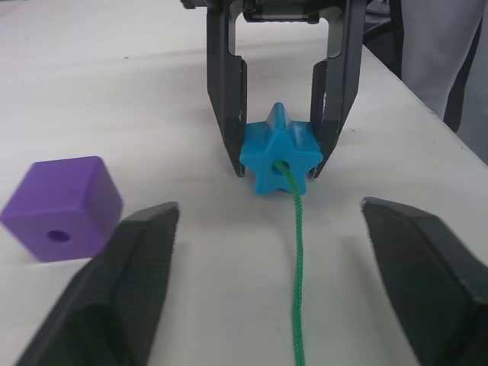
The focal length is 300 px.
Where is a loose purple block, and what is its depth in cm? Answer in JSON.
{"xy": [61, 208], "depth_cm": 10.0}
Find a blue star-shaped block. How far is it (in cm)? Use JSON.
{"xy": [277, 155], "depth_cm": 12.1}
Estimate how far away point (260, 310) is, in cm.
10.1
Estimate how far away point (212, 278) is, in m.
0.110
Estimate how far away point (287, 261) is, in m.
0.113
